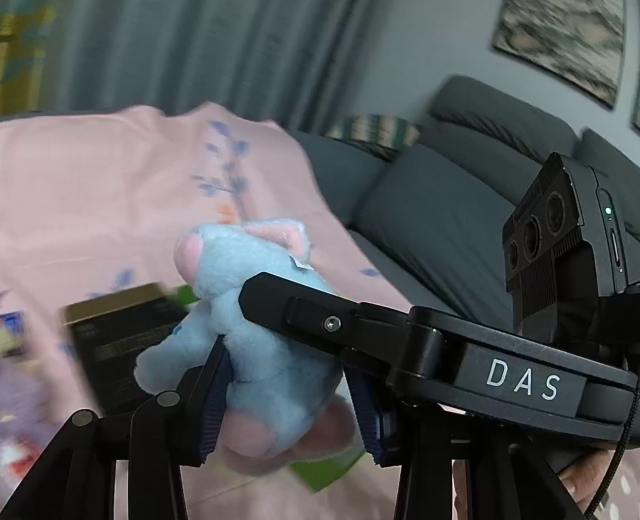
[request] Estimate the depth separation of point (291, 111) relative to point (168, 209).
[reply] ~68.0 centimeters
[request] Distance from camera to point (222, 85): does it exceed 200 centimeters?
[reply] nope
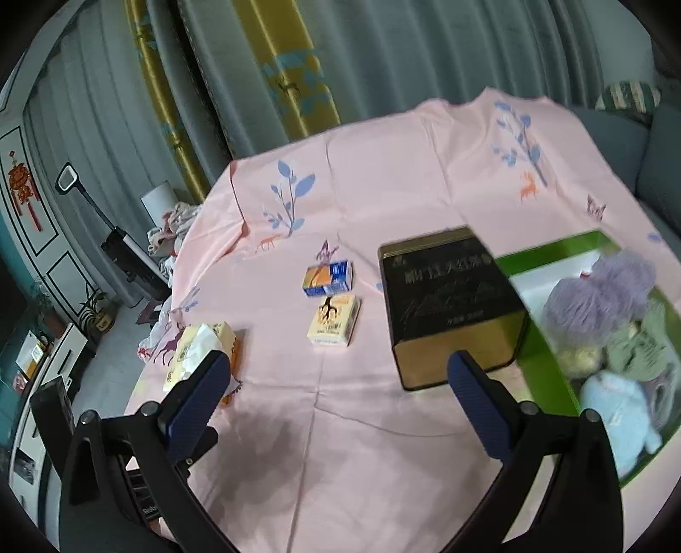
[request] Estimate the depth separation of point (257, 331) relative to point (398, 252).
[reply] ~11.0 centimeters
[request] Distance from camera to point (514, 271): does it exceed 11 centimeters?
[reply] yep
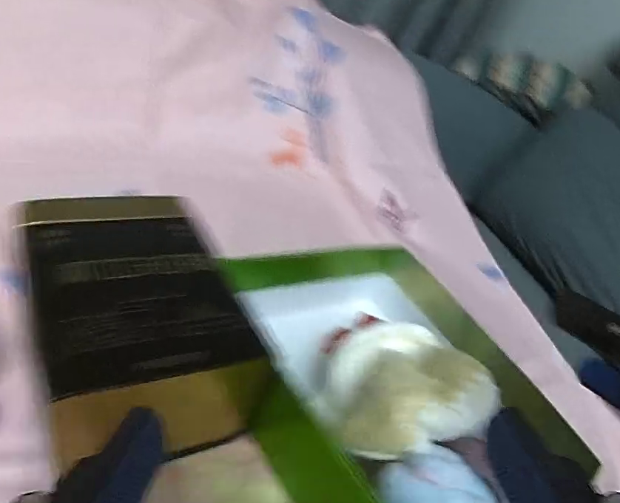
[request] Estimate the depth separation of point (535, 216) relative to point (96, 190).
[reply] ~35.2 centimeters
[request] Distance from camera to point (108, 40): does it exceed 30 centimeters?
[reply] yep
